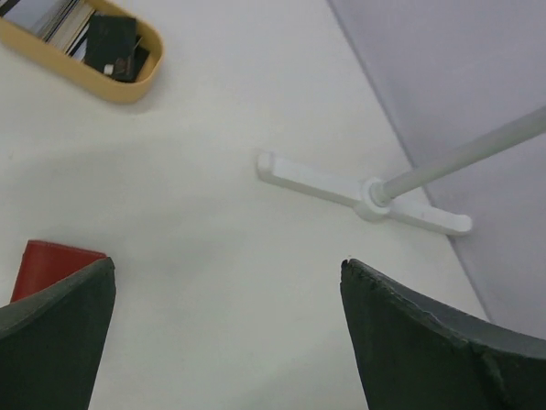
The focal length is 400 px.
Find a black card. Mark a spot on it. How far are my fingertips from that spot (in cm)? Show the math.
Where the fingertips would meet: pixel (226, 266), depth ≈ 15.0 cm
Black card: pixel (112, 29), depth ≈ 45.2 cm
Forward = object depth − fingertip depth = 45.2 − 15.0 = 30.2 cm
Right of the fingertips ≈ -13.4 cm
Down from the fingertips ≈ -23.7 cm
Straight-line distance = √(forward² + right² + down²) = √(30.2² + (-13.4)² + (-23.7)²) = 40.7 cm
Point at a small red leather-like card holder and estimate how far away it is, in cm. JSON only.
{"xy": [53, 260], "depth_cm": 36.3}
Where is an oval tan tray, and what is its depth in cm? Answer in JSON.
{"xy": [117, 92], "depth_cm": 44.3}
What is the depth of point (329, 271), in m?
0.51
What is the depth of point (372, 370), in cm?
11.6
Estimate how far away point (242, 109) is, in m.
0.54
